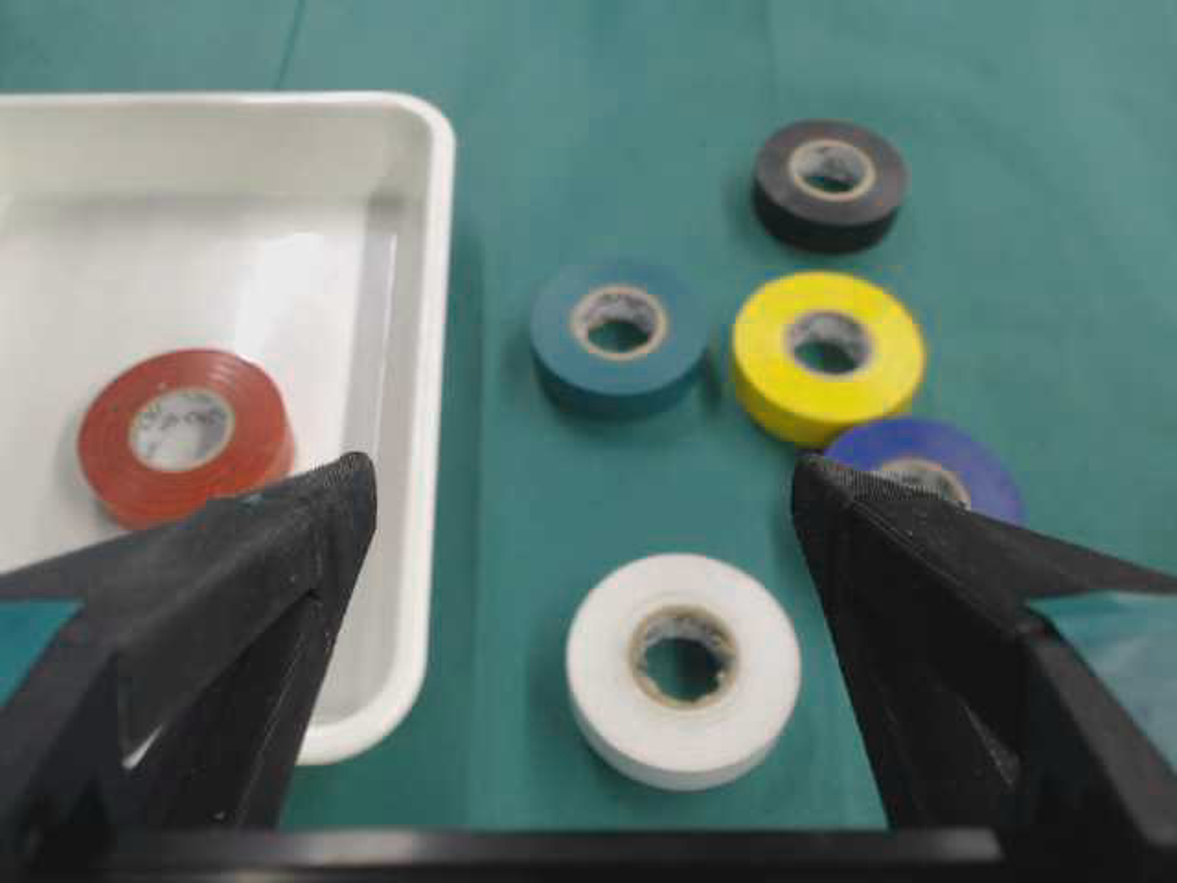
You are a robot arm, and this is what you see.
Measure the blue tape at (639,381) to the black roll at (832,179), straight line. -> 0.159 metres
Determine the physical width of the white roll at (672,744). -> 0.075 metres
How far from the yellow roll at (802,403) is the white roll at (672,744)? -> 0.146 metres
